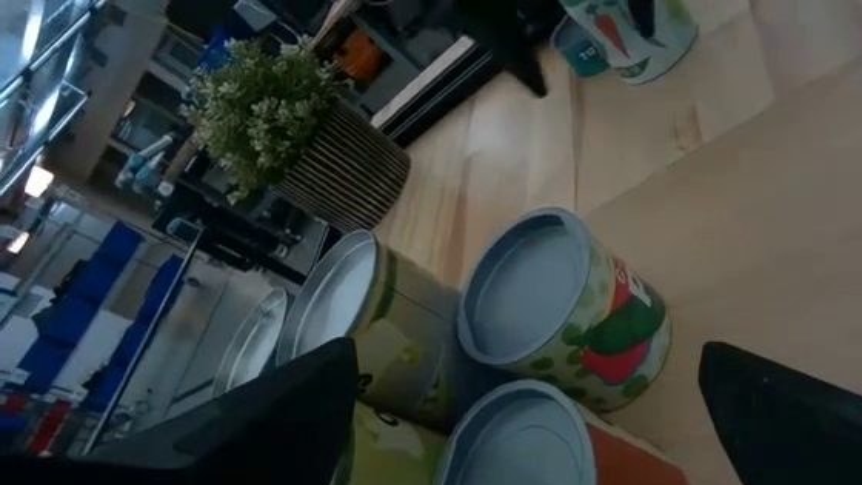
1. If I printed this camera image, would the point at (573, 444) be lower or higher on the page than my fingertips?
lower
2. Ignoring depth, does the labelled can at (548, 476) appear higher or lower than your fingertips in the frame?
lower
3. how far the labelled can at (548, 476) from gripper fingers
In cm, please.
4.9 cm
